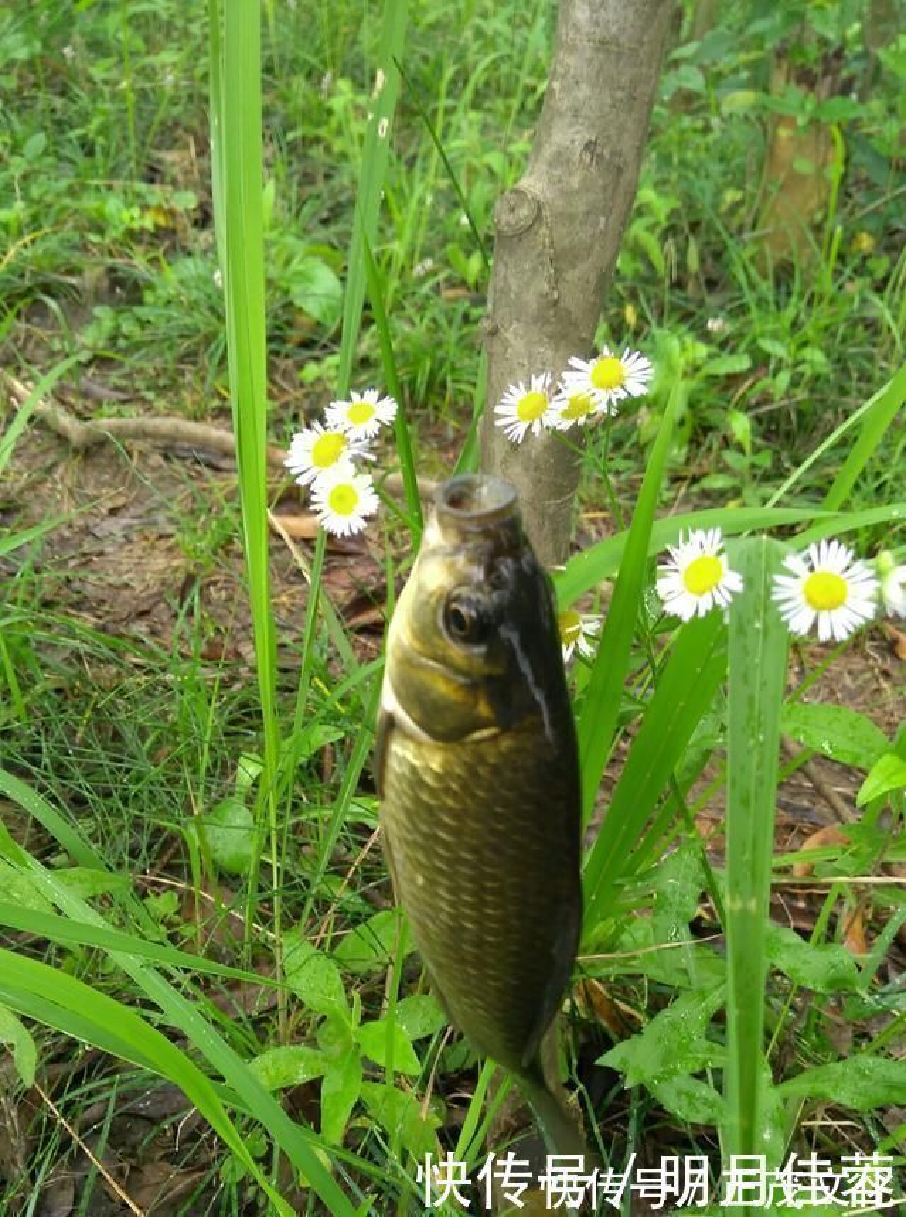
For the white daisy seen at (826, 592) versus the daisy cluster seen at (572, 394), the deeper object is the daisy cluster.
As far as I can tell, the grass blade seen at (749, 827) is twenty-five centimetres from the camera.
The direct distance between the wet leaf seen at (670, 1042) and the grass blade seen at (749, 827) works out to eleven centimetres.
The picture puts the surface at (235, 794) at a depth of forty-four centimetres.
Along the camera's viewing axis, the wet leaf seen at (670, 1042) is thirty-four centimetres out.
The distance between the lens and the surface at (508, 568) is twenty-five centimetres.
